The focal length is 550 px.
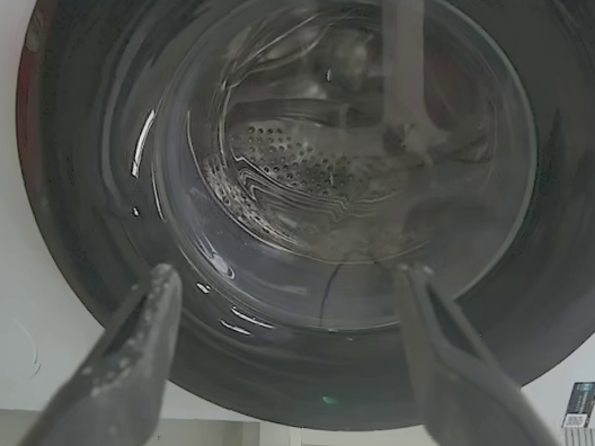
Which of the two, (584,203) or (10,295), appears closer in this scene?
(584,203)

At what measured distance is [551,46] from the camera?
377 mm

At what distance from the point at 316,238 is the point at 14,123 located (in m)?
0.290

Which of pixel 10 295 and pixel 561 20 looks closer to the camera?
pixel 561 20

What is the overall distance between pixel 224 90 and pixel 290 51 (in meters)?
0.067

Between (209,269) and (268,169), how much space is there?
10.9 cm

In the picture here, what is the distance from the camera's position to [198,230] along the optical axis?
0.511 metres

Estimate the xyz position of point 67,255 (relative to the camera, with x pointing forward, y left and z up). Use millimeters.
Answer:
(482, 202, -28)

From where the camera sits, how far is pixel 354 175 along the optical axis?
0.511 meters

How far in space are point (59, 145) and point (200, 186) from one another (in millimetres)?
125

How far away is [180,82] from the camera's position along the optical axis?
0.449 meters

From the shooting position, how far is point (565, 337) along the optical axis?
1.501ft

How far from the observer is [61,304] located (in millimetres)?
575

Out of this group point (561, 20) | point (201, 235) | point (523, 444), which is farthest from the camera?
point (201, 235)

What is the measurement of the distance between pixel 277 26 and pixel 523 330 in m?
0.325

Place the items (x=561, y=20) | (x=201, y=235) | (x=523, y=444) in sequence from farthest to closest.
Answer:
(x=201, y=235) → (x=561, y=20) → (x=523, y=444)

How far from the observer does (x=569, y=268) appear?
439mm

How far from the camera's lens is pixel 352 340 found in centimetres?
51.9

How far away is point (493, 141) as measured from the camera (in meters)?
0.442

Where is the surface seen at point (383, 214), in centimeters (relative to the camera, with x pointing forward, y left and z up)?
(51.8, -8.1, 0.8)

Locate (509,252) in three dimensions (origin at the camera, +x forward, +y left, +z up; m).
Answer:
(0.456, -0.176, -0.025)

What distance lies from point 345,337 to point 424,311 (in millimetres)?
442

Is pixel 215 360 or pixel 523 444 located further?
pixel 215 360
